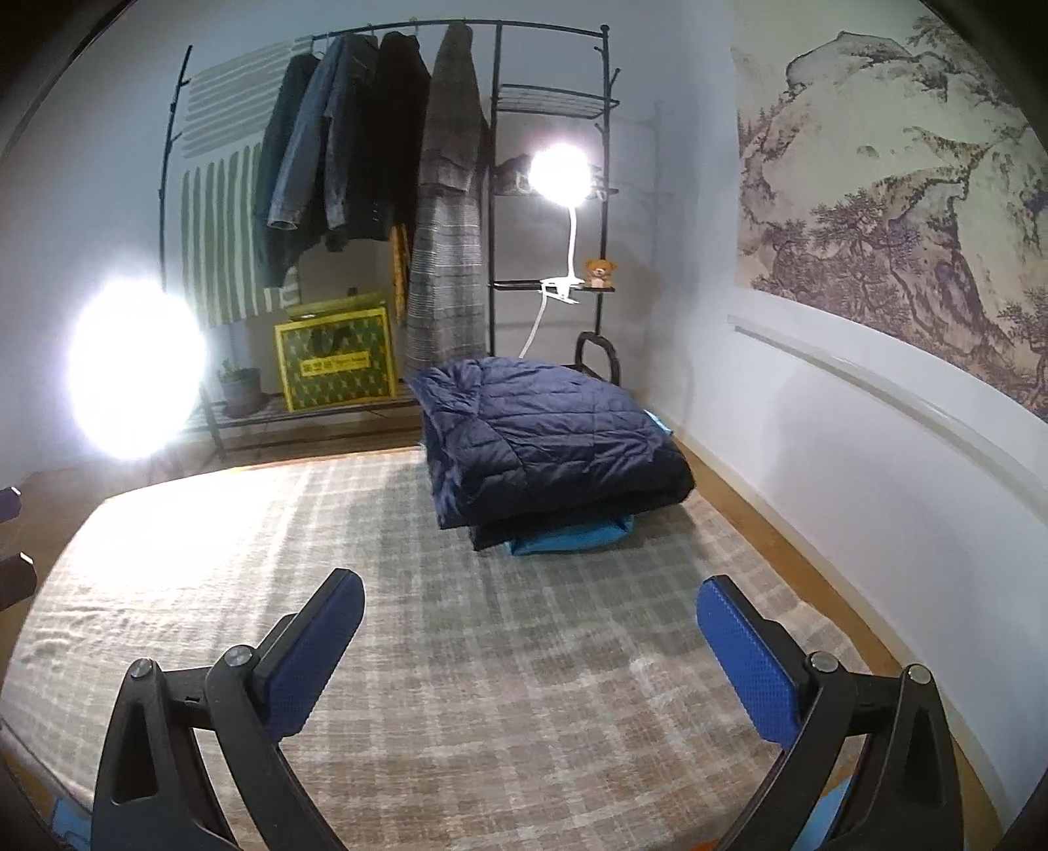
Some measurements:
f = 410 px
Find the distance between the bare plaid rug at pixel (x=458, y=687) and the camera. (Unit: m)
0.301 metres.
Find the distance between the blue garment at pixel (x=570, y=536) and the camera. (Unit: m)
0.448 metres.
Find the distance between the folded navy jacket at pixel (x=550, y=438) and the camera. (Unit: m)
0.442 metres.
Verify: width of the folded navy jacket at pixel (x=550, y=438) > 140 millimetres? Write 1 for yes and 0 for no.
1
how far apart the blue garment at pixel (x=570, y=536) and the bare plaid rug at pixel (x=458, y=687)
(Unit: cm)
21.1 centimetres.
